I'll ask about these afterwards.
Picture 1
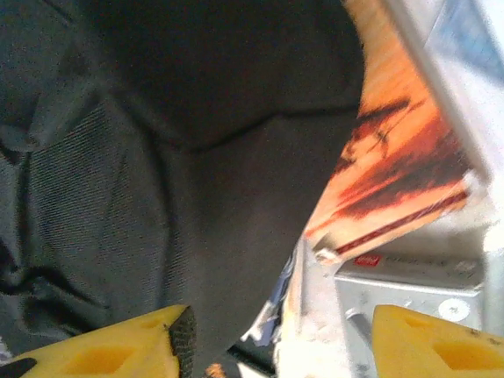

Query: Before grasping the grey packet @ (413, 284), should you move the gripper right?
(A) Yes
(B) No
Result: A
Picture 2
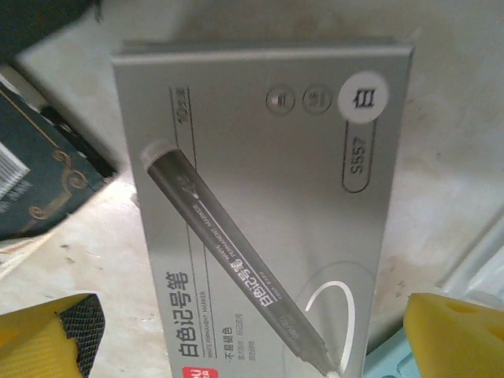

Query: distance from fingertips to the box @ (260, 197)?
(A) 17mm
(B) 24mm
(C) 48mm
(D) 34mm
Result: D
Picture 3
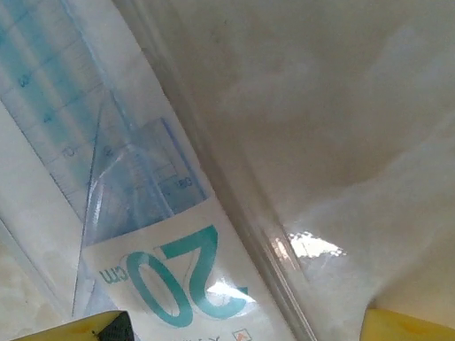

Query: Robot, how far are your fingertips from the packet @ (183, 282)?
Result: 21mm
